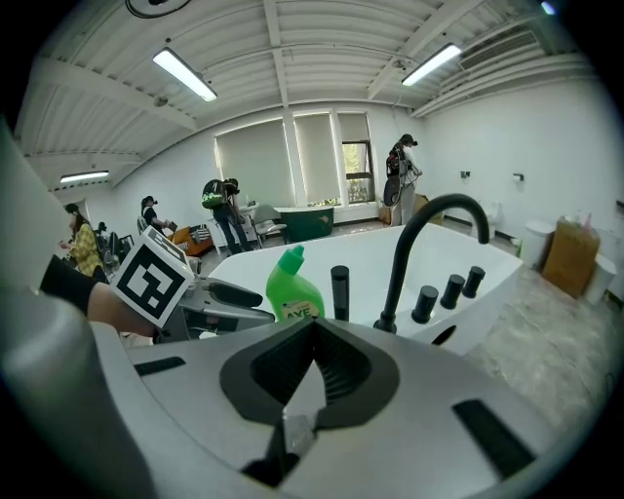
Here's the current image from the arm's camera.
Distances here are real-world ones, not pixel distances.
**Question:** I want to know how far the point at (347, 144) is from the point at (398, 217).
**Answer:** 2.05 metres

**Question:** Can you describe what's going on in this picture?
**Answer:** A gripper is held near a white bathtub with a black faucet and a green bottle, while several people stand or work in the background of a bright white room.

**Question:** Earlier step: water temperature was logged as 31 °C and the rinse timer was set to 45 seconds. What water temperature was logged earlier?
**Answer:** The water temperature was logged as 31 °C.

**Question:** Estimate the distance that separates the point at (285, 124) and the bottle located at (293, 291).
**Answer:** 3.41 metres

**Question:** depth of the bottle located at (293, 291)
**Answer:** 0.20 metres

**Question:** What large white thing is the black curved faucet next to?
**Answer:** A bathtub

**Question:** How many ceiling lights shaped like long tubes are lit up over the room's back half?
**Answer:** Three

